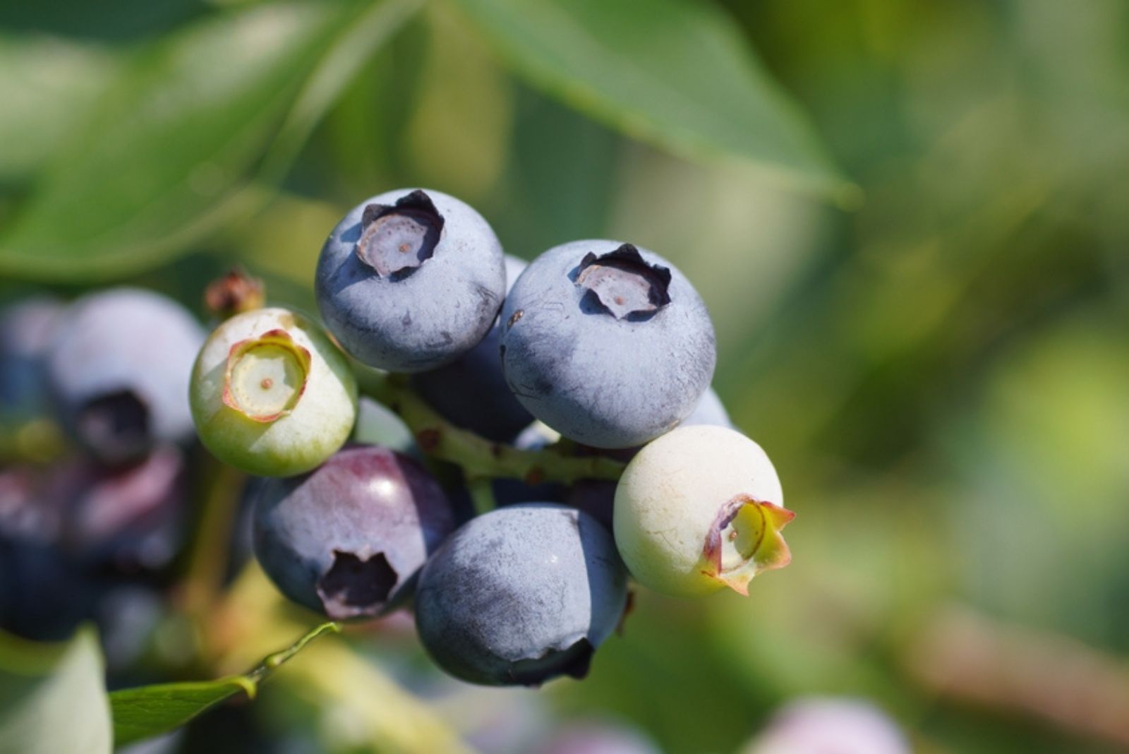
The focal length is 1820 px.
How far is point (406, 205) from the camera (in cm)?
13.1
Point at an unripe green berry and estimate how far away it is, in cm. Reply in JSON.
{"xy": [700, 512], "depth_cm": 12.5}
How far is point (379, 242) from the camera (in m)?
0.13
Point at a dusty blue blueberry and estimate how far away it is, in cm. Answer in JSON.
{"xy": [522, 596], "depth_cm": 12.7}
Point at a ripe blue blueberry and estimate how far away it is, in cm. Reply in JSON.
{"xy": [605, 342], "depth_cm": 12.6}
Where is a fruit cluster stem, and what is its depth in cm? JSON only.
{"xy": [479, 446], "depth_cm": 13.8}
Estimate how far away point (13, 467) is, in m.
0.18
